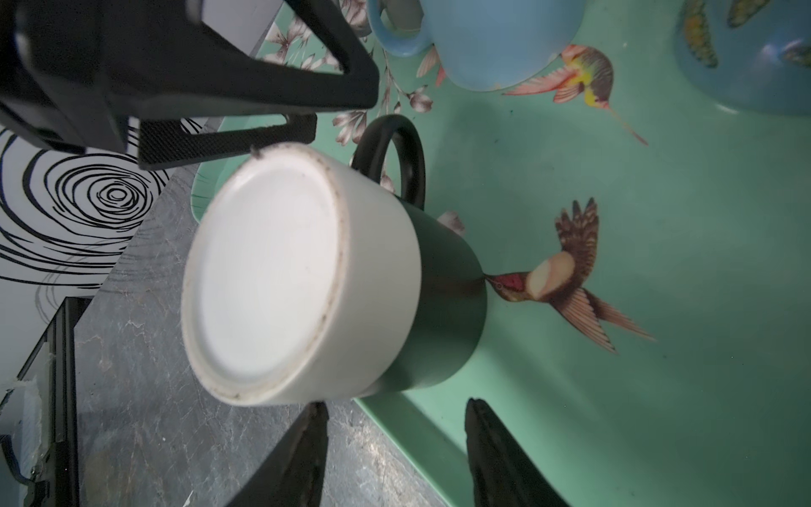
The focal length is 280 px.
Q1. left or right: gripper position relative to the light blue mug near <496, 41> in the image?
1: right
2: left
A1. 2

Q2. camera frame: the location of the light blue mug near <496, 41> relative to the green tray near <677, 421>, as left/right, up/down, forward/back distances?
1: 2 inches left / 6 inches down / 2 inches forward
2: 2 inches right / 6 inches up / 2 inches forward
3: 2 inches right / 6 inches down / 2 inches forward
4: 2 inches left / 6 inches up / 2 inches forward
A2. 4

